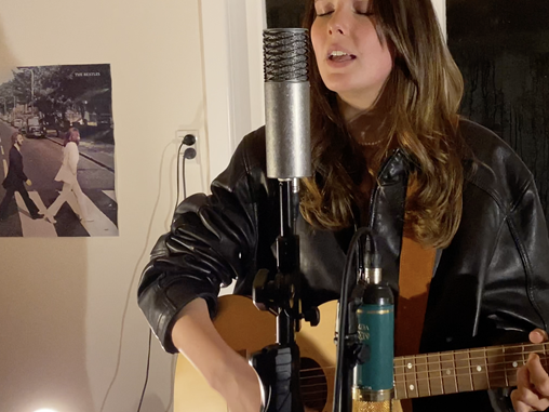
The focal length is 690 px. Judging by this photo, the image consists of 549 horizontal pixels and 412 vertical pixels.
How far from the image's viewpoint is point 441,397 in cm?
140

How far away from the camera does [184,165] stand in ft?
8.27

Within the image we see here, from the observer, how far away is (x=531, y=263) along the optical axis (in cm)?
137

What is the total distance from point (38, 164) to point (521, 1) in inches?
72.7

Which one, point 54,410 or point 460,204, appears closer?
point 460,204

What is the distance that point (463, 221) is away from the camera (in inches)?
54.1

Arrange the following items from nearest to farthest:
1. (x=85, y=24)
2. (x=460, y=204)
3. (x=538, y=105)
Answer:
1. (x=460, y=204)
2. (x=538, y=105)
3. (x=85, y=24)

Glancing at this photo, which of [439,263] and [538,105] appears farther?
[538,105]

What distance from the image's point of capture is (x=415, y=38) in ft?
4.58

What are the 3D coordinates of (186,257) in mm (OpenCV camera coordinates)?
(-181, 108, 1479)

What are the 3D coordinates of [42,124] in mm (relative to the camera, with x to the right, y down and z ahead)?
(-851, -302, 2679)

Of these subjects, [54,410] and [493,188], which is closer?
[493,188]

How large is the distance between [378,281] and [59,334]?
2235 mm

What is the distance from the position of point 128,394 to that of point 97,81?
3.82 ft

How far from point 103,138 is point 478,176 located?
1616mm

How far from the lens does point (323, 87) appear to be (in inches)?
59.4

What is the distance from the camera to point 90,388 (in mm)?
2745

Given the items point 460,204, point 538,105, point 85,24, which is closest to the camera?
point 460,204

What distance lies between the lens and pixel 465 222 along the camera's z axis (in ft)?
4.51

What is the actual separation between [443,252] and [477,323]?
0.16m

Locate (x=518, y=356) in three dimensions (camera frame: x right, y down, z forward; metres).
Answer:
(0.47, 0.29, 1.29)

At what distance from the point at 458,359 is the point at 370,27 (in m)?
0.68

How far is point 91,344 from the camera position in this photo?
273 cm
